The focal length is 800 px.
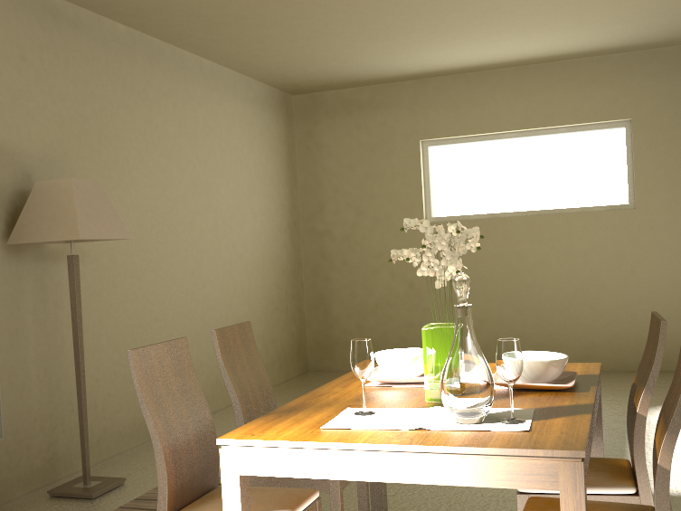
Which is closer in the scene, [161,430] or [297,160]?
[161,430]

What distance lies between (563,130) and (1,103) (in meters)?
5.27

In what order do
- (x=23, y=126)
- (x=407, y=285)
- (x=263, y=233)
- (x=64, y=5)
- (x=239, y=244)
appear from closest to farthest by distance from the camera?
(x=23, y=126) → (x=64, y=5) → (x=239, y=244) → (x=263, y=233) → (x=407, y=285)

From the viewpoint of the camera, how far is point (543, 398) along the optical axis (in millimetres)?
2595

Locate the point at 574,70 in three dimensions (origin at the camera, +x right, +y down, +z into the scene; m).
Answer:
(2.23, -1.77, 7.70)

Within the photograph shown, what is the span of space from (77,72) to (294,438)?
378 cm

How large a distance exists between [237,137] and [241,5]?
2012 millimetres

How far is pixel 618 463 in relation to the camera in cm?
291

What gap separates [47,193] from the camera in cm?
445

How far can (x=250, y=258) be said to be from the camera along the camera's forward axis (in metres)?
7.49

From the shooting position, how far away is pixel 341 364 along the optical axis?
8568 millimetres

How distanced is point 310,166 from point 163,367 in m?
6.03

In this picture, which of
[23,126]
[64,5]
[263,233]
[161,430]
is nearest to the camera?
[161,430]

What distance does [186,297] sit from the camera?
6359mm

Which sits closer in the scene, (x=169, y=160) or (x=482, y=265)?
(x=169, y=160)

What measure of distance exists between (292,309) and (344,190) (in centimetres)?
138

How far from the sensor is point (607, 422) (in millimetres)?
5594

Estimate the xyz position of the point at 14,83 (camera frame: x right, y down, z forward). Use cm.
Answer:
(-190, -100, 465)

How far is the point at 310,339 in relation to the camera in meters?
8.68

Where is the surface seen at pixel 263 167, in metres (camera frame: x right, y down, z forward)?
(-0.75, -0.86, 7.86)

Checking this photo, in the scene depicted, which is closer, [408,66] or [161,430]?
[161,430]

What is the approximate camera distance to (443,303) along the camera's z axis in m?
8.18

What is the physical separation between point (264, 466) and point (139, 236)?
384 cm
